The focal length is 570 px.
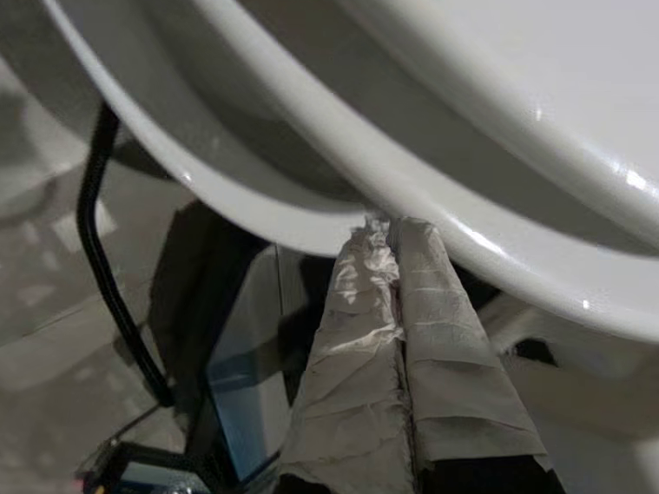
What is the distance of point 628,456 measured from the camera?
282 millimetres

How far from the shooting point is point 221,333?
0.599 metres

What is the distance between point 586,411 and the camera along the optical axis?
0.307 metres

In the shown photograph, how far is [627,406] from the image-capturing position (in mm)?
299

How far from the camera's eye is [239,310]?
593 millimetres
